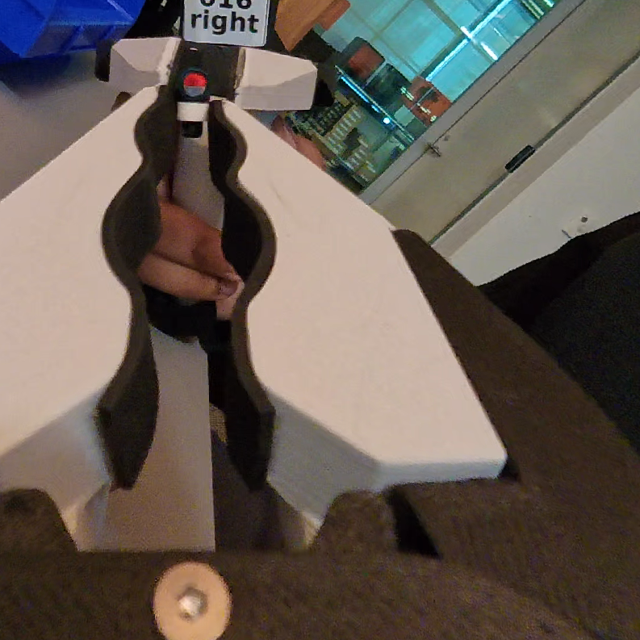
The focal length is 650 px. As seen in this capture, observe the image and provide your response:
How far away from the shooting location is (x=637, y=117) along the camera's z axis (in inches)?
115.53

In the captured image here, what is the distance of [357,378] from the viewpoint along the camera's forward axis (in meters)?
0.078

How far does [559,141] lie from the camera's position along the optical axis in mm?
3032

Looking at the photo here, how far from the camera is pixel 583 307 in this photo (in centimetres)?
35.8

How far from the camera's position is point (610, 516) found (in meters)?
0.072

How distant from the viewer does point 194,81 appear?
13.0 centimetres

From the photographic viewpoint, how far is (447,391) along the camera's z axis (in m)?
0.079

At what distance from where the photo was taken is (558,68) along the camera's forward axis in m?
3.524

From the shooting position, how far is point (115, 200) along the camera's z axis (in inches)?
3.67
